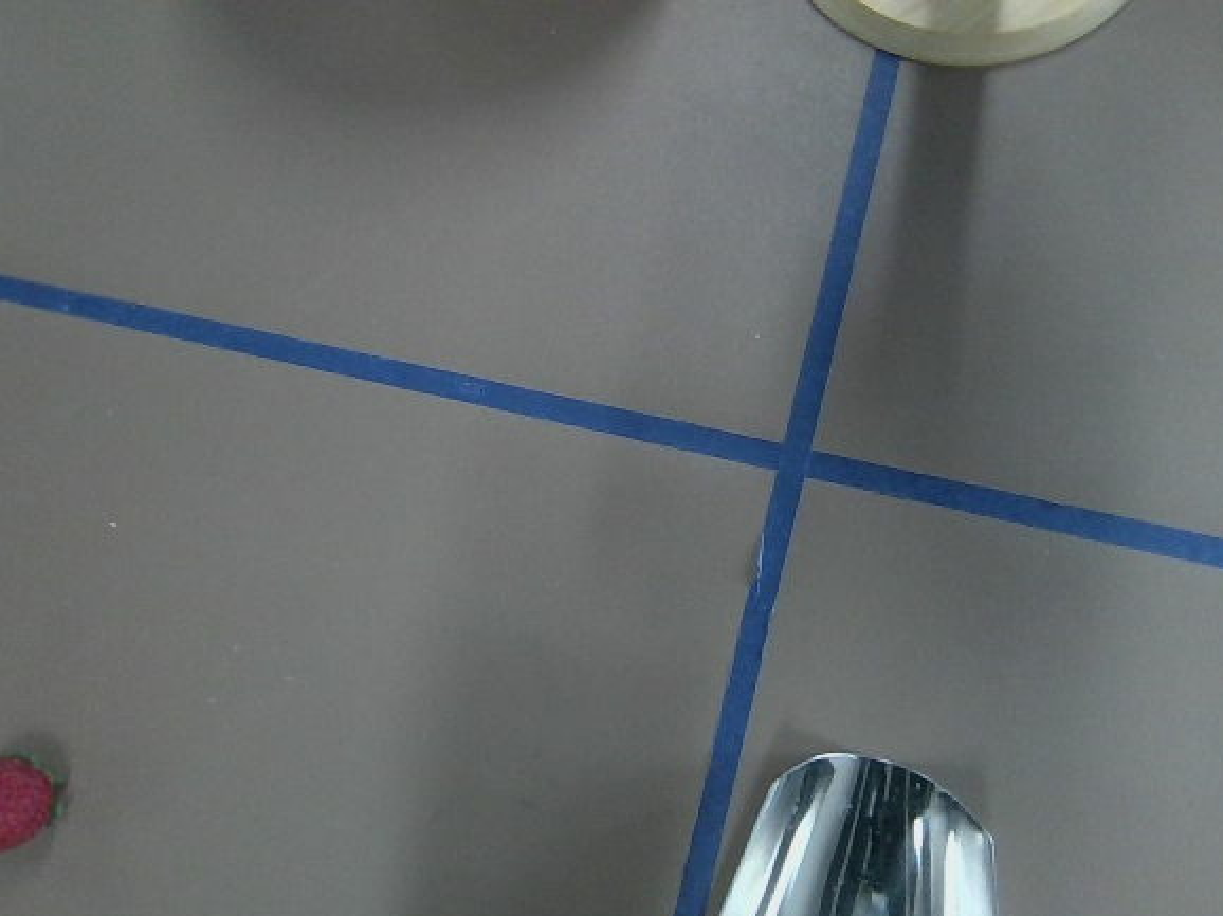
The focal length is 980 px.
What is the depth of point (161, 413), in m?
0.369
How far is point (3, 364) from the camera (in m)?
0.378
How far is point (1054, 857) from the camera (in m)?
0.318
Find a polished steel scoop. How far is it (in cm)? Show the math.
Location: (858, 910)
Edge pixels: (733, 884), (993, 884)
Size in pixels = 993 - 733 = 260 px
True size ≈ 8.2 cm
Distance = focal length * true size / size in pixels = 980 * 8.2 / 260 = 30.9 cm
